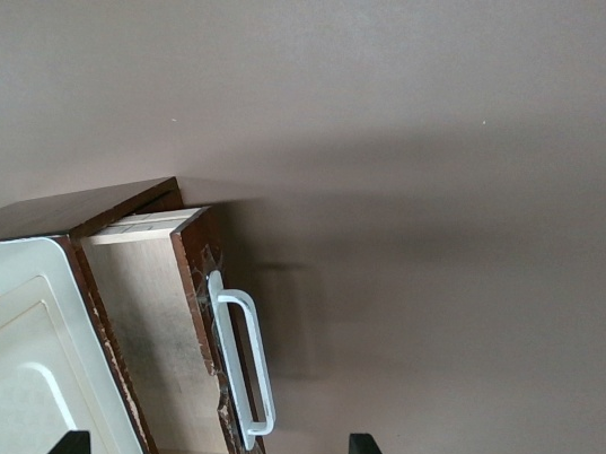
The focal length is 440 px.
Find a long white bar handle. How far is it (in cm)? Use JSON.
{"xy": [220, 296], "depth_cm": 40.8}
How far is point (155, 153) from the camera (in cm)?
54.1
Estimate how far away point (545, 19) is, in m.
0.378
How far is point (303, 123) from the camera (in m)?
0.474
